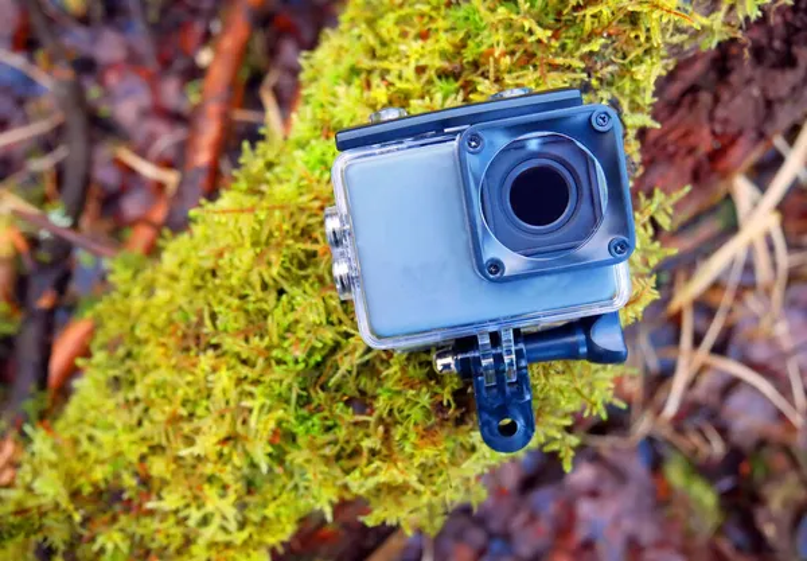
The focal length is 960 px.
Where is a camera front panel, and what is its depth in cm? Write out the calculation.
Location: (440, 253)
Endpoints: (335, 191), (612, 310)
Apparent span = sqrt((612 - 335)**2 + (310 - 191)**2) = 301 px
True span ~ 7.2 cm
Depth = focal length * true span / apparent span = 960 * 7.2 / 301 = 23.0 cm
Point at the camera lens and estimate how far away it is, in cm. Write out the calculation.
Location: (540, 195)
Endpoints: (517, 217), (562, 175)
Apparent span = sqrt((562 - 517)**2 + (217 - 175)**2) = 62 px
True span ~ 1.4 cm
Depth = focal length * true span / apparent span = 960 * 1.4 / 62 = 21.7 cm
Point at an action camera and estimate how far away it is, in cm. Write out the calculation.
Location: (487, 240)
Endpoints: (425, 113), (533, 431)
Apparent span = sqrt((533 - 425)**2 + (431 - 113)**2) = 336 px
True span ~ 8.0 cm
Depth = focal length * true span / apparent span = 960 * 8.0 / 336 = 22.9 cm
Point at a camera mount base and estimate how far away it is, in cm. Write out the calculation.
Location: (513, 373)
Endpoints: (475, 394), (619, 323)
Apparent span = sqrt((619 - 475)**2 + (394 - 323)**2) = 161 px
True span ~ 4.0 cm
Depth = focal length * true span / apparent span = 960 * 4.0 / 161 = 23.9 cm
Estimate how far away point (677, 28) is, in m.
0.261
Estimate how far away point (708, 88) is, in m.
0.285
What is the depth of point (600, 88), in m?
0.262
